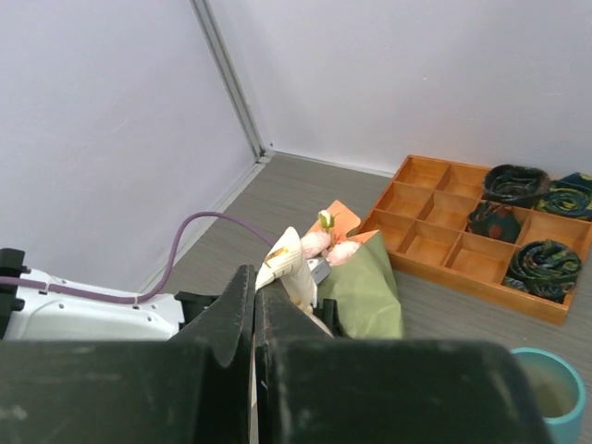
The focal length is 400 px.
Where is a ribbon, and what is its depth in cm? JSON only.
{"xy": [545, 265], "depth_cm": 56.9}
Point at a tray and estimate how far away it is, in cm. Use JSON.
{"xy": [428, 199], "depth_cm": 78.0}
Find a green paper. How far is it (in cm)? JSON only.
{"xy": [360, 286], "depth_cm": 61.6}
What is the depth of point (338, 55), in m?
0.791
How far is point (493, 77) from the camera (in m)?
0.644
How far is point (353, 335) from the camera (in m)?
0.611
